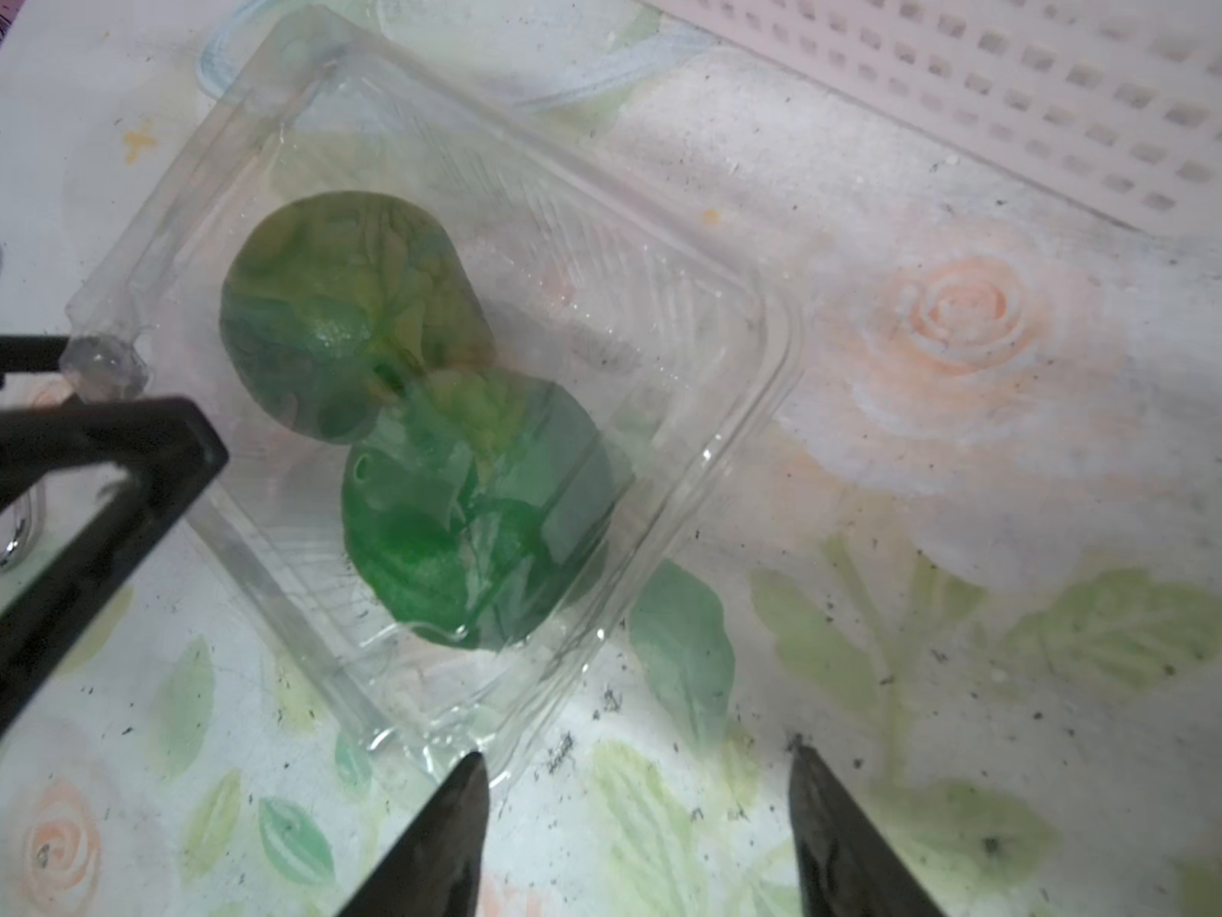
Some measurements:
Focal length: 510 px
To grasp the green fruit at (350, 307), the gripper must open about 0.07 meters.
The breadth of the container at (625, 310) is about 0.20 meters.
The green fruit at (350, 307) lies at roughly 0.14 meters from the camera.
